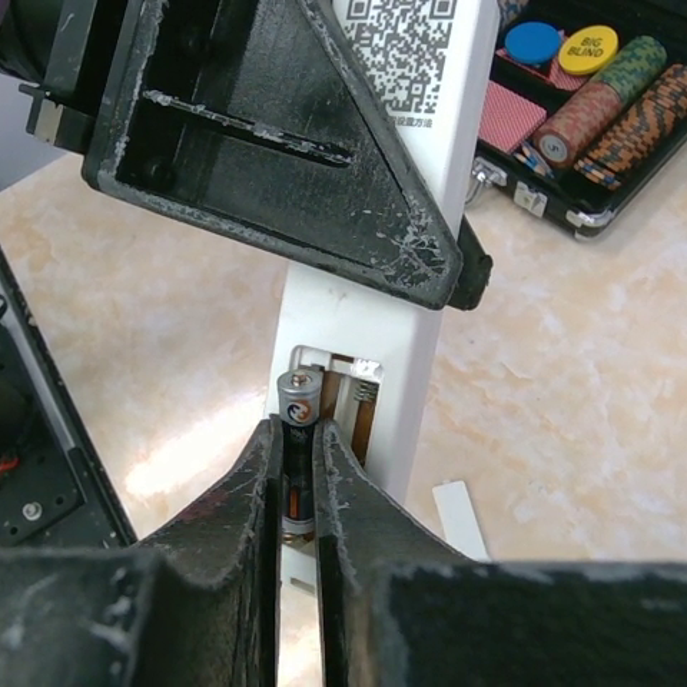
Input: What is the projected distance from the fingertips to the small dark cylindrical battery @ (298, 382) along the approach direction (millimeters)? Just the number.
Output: 5
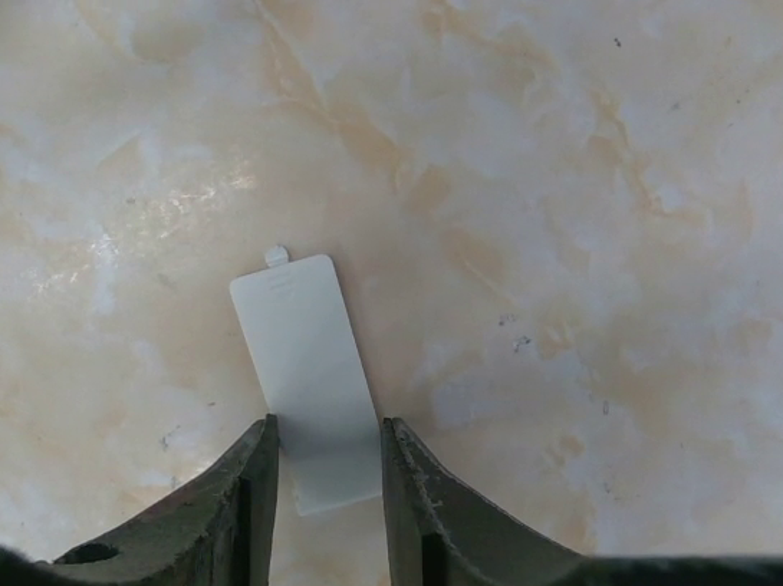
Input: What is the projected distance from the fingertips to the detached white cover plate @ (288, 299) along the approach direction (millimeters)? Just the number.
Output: 20
